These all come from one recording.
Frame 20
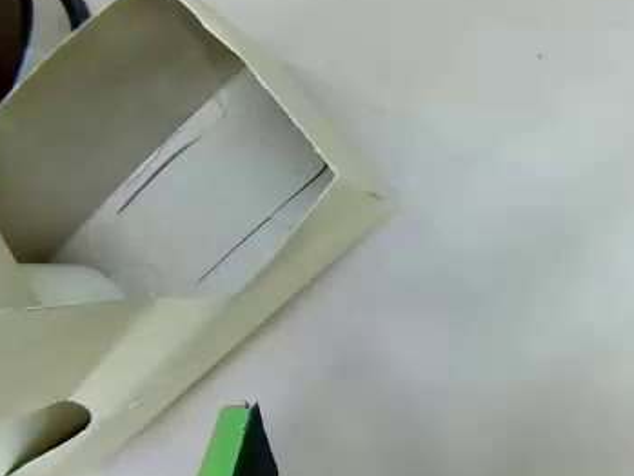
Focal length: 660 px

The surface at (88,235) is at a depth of 281mm.
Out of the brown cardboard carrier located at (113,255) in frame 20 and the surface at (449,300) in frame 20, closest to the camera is the surface at (449,300) in frame 20.
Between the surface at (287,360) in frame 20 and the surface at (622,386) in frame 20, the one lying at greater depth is the surface at (287,360) in frame 20.
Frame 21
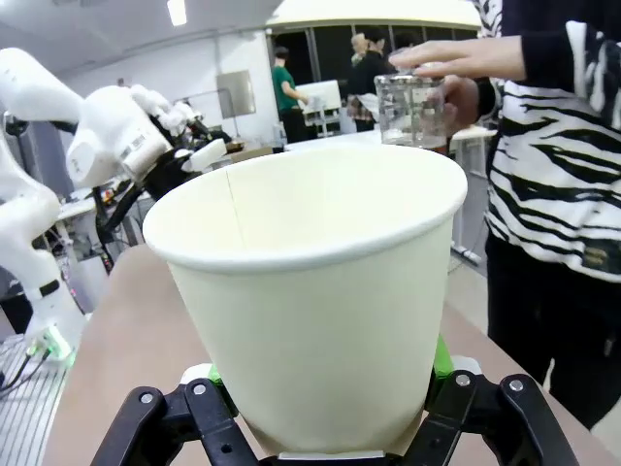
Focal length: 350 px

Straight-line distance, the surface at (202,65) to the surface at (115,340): 6118mm.
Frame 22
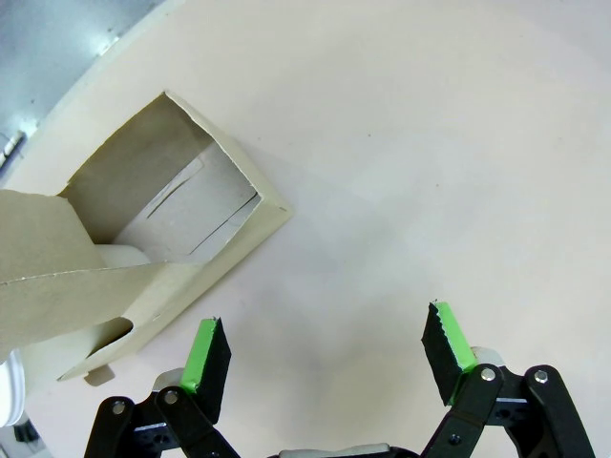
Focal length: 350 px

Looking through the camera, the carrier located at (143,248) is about 259mm away.
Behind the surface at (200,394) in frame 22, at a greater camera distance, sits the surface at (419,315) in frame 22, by 132mm.
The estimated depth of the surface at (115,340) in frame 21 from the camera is 520mm.
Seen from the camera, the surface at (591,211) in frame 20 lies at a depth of 221mm.
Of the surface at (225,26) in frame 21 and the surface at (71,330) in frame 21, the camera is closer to the surface at (71,330) in frame 21.
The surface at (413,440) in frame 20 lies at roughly 235mm from the camera.
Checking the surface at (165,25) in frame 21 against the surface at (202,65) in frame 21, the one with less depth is the surface at (165,25) in frame 21.
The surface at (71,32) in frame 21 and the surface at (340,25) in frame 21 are 4741mm apart.
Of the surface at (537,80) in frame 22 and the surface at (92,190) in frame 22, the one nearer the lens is the surface at (92,190) in frame 22.
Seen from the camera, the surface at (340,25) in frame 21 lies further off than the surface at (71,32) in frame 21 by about 2907mm.
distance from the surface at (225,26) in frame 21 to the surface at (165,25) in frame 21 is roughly 1284mm
